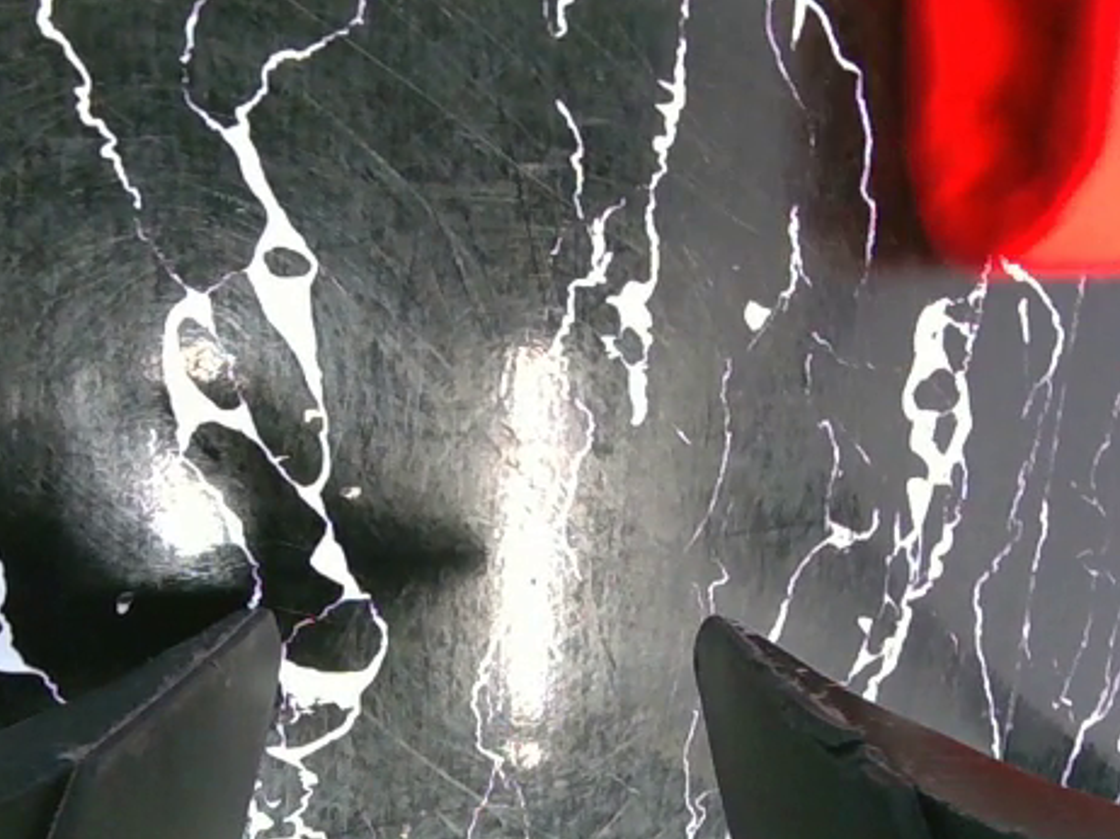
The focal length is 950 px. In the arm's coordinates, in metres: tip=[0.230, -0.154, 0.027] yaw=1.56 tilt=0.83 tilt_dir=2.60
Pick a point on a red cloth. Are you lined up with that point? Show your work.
Red cloth: pixel (1084, 86)
Where the gripper would land if it went straight down: (423, 615)
Gap right in the image ~ 0.118 m
Gap up in the image ~ 0.097 m
Image right, in the arm's axes = (cos(yaw), sin(yaw)) = (cos(1.56), sin(1.56)) = (0.011, 1.000)
Image up, in the arm's axes = (-sin(yaw), cos(yaw)) = (-1.000, 0.011)
Move = gap right * image right + gap up * image up = 0.118 * (0.011, 1.000) + 0.097 * (-1.000, 0.011) = (-0.096, 0.119) m
New position = tip + move = (0.230, -0.154) + (-0.096, 0.119) = (0.134, -0.035) m
Length of the move = sqrt((-0.096)**2 + 0.119**2) = 0.153 m
Lined up (within 0.02 m)? 0.153 >= 0.02, so no
